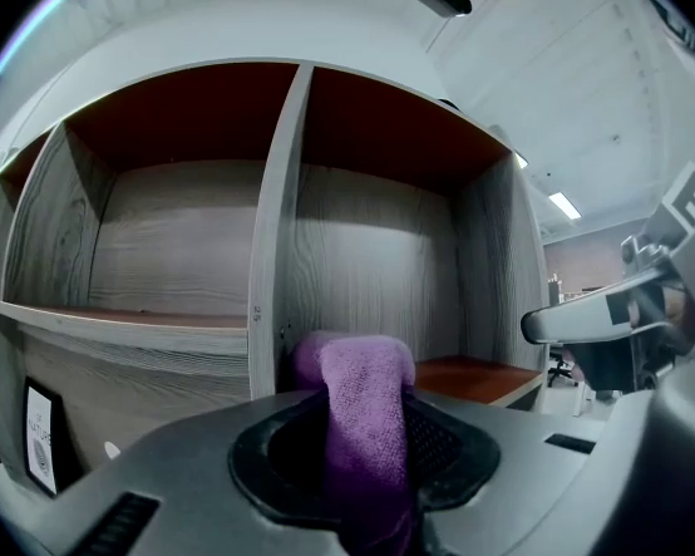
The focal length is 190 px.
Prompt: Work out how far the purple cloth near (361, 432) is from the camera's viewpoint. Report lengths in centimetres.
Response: 6.6 centimetres

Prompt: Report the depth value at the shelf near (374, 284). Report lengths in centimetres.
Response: 23.9 centimetres

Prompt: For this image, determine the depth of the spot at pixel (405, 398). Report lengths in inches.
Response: 3.0 inches

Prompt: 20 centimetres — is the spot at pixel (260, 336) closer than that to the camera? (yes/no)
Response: yes

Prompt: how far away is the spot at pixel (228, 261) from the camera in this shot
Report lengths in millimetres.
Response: 202 millimetres

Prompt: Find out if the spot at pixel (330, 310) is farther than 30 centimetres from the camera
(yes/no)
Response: no

